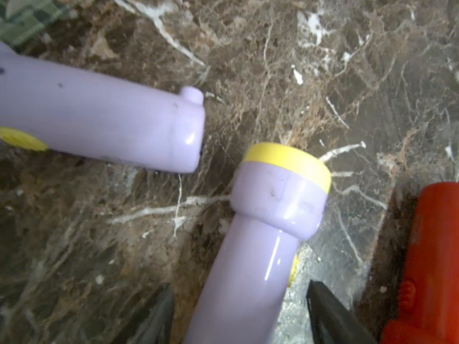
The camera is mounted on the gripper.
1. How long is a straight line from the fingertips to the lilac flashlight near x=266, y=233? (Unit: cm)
3.3
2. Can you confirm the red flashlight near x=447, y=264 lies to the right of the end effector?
Yes.
